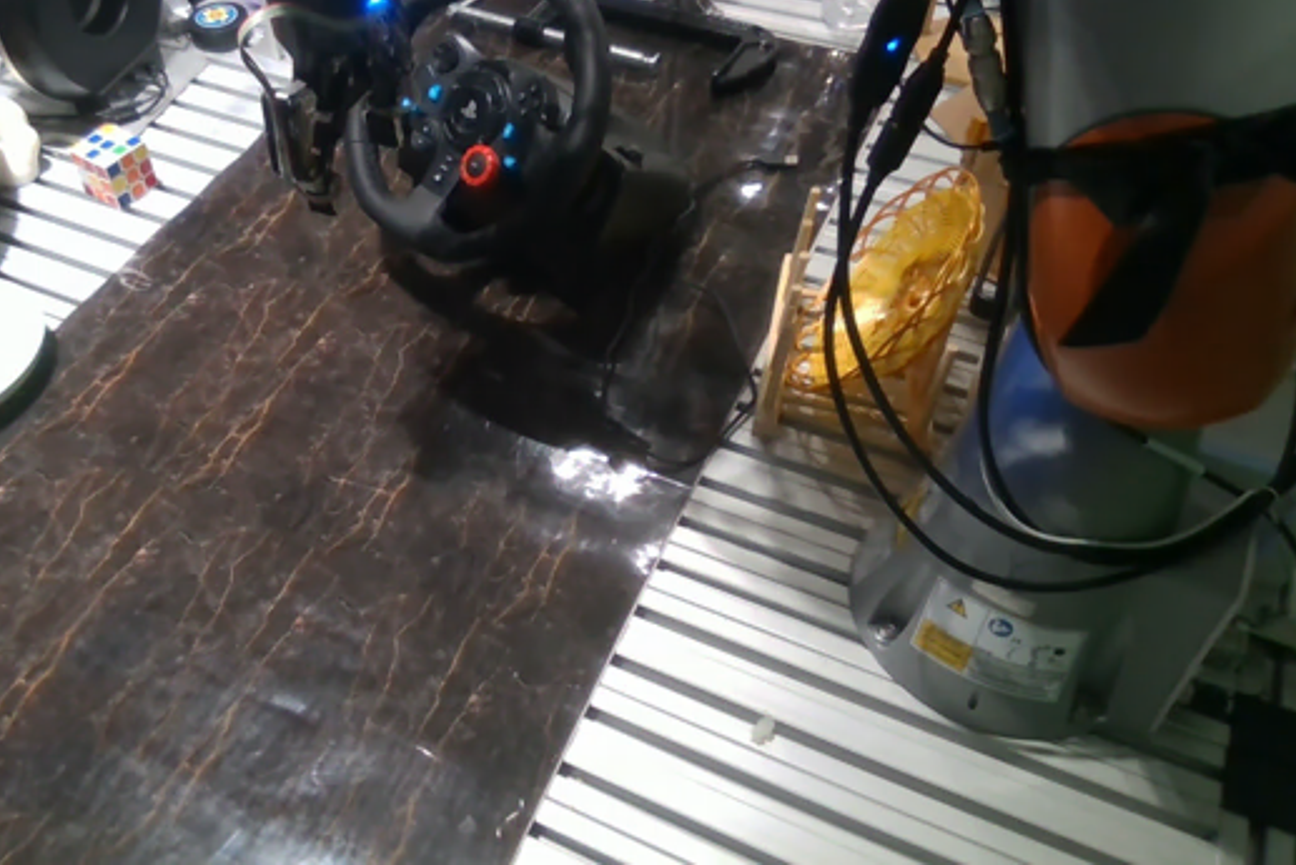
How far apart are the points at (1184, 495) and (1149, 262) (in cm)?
12.1
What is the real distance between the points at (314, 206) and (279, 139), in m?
0.065
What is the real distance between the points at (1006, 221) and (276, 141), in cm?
43.8
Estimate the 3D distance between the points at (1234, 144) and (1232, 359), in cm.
8.7
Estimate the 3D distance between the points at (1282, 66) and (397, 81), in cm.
54.5
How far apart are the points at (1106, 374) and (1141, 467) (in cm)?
5.1
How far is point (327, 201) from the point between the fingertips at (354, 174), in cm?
5.1
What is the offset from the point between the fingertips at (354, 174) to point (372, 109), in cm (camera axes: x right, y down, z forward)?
1.2, -4.9, 0.8
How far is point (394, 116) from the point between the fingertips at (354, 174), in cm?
5.1
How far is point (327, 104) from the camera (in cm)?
75.1
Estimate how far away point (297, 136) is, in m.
0.728
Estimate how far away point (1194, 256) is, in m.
0.459
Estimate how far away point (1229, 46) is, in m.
0.432
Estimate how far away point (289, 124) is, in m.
0.723
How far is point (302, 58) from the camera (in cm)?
72.4
